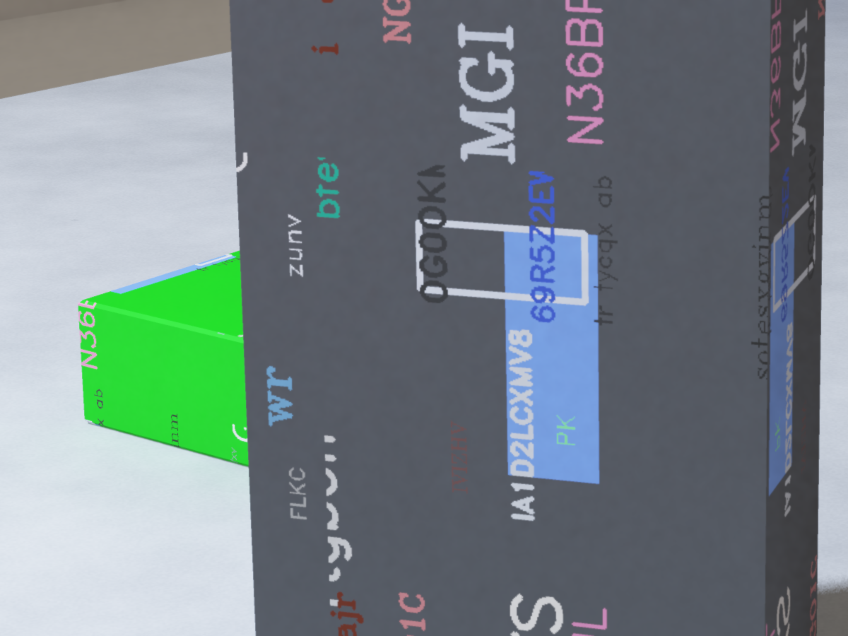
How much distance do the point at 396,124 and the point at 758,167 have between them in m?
0.058

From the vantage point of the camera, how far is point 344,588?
0.515 meters

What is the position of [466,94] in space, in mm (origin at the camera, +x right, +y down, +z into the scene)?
(7, -34, 483)

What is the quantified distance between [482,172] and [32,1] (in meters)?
3.833

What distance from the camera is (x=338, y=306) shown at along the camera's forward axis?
50.1 centimetres

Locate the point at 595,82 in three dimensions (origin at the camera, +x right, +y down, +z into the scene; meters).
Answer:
(0.026, -0.036, 0.475)

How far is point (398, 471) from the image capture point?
50.5 centimetres

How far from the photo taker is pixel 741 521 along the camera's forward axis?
0.487m

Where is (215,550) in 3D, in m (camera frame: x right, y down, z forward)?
(-0.041, 0.045, 0.611)

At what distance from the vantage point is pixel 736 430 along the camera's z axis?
0.483 m

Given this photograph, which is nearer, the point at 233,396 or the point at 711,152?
the point at 711,152

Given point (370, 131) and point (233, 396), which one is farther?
point (233, 396)

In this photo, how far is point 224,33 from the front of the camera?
4.115 m

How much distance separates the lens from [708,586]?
19.38 inches

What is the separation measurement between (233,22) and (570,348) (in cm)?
7.4

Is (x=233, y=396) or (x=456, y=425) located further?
(x=233, y=396)

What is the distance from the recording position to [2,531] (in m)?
0.624

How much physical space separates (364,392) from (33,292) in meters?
0.299

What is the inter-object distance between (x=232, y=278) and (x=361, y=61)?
0.211m

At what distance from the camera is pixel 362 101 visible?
48.9 cm
